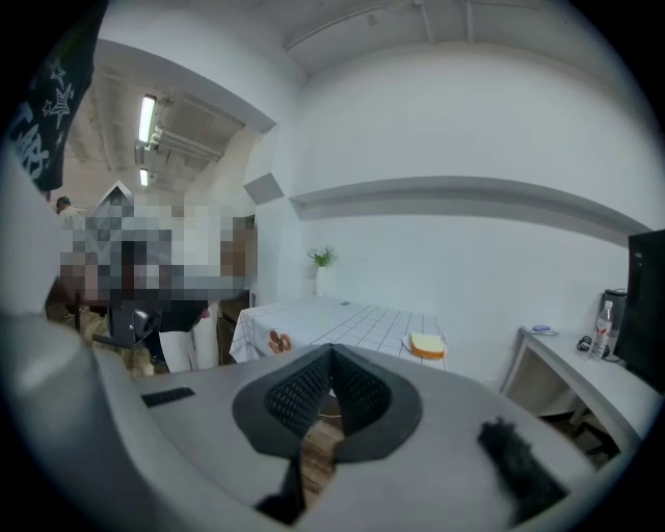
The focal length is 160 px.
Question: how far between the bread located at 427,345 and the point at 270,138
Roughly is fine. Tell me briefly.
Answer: Somewhere around 1643 millimeters.

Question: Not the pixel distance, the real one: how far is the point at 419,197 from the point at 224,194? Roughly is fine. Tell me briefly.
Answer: About 2434 millimeters apart.

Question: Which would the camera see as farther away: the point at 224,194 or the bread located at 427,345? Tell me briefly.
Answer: Looks like the point at 224,194.

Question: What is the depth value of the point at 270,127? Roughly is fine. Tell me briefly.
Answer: Around 1050 millimeters.

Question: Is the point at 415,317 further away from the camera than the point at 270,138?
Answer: Nope

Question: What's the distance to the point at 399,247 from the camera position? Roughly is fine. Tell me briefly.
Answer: Depth: 870 millimeters.

